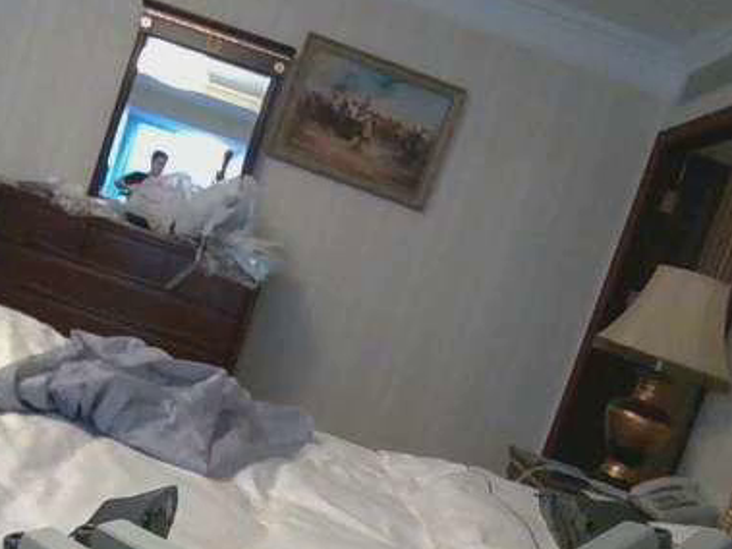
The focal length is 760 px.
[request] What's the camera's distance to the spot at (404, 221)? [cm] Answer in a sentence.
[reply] The spot at (404, 221) lies at roughly 375.0 centimeters from the camera.
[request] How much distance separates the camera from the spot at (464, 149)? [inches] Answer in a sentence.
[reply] In this image, the depth of the spot at (464, 149) is roughly 148.3 inches.
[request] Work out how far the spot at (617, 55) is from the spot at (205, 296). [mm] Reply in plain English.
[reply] Straight-line distance, the spot at (617, 55) to the spot at (205, 296): 2306 millimeters.
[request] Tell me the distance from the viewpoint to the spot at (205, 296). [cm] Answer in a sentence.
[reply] From the lens, the spot at (205, 296) is about 316.5 centimeters away.
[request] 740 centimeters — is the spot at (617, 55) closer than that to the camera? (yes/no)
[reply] Yes
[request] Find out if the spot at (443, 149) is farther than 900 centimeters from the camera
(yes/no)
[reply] No
